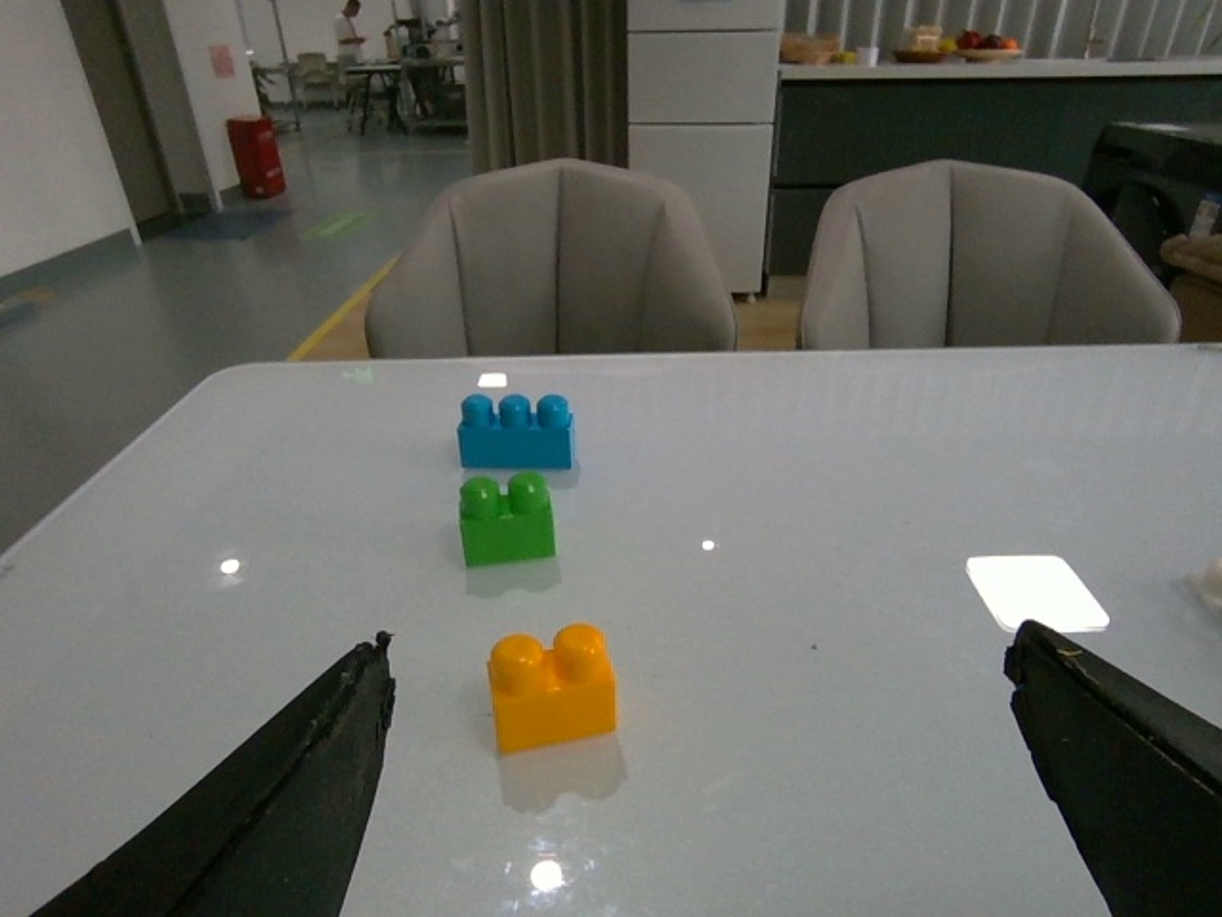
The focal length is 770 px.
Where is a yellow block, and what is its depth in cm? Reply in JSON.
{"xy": [552, 688], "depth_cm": 38.2}
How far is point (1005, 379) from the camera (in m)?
0.809
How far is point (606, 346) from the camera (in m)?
1.058
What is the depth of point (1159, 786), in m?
0.076
